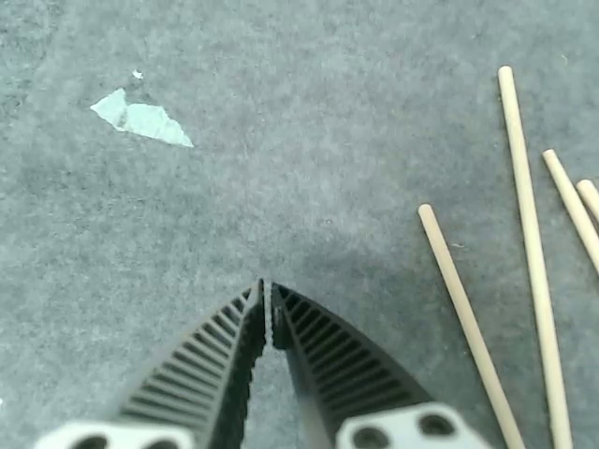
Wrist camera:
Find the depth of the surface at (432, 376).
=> 0.153 m
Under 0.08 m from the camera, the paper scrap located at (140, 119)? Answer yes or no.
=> no
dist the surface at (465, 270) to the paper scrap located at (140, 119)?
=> 0.136 m
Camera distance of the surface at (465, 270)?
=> 0.159 m
